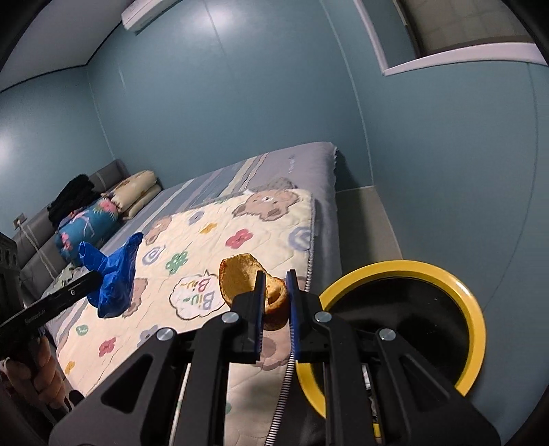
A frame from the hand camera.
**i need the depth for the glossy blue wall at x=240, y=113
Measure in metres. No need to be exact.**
1.5

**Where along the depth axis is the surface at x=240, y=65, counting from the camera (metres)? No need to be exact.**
1.3

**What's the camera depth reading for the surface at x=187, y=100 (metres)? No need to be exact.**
1.5

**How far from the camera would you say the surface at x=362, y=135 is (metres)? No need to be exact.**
1.4

